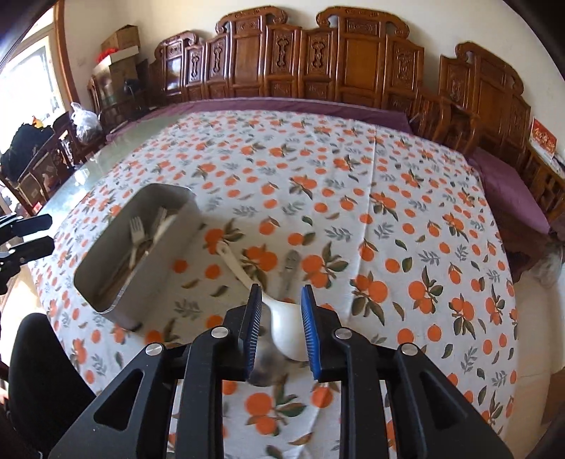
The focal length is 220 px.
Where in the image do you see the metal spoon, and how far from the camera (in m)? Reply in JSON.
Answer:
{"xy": [290, 268], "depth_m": 0.257}

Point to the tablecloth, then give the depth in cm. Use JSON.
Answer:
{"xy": [353, 184], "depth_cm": 35.5}

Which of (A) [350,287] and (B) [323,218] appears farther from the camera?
(B) [323,218]

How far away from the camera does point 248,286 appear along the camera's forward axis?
0.798 ft

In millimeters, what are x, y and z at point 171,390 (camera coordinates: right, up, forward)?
(-39, -54, 56)

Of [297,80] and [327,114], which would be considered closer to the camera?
[327,114]

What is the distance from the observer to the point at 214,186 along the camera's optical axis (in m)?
0.37

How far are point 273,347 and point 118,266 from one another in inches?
10.33

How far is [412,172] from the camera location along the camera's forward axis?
1.247 ft

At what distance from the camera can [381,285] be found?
234 millimetres

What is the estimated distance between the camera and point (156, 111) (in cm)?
132.3

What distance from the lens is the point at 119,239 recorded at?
275mm

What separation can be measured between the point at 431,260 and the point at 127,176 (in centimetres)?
66.3

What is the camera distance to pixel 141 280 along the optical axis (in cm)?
20.8

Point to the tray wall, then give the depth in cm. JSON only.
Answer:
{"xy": [155, 268], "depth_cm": 23.0}

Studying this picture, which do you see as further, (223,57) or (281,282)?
(223,57)

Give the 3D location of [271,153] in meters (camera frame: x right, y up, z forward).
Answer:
(-0.020, 0.178, 0.432)

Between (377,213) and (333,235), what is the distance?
0.09m

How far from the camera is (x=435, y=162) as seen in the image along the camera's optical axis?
412 mm

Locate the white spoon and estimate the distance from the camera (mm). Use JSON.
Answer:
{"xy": [235, 263], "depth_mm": 265}

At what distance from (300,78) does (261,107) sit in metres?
0.33
